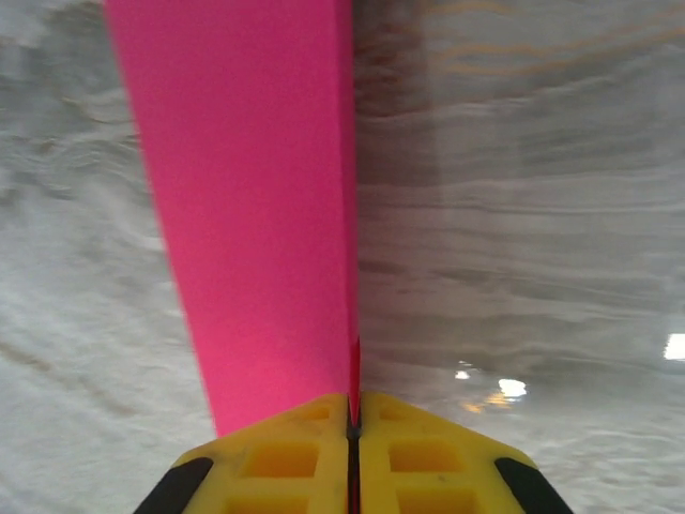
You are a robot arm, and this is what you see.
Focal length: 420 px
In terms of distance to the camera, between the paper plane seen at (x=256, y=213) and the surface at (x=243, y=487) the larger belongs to the paper plane seen at (x=256, y=213).
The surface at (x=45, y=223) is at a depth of 161 mm.
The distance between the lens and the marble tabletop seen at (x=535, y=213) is 87 mm.
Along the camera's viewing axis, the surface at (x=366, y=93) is 94 mm out.
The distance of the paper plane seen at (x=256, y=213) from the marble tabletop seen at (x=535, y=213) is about 69 mm.
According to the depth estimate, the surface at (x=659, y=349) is 84 mm from the camera.
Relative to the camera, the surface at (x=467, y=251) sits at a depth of 95 mm.
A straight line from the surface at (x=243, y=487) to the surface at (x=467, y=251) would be 65 mm long.
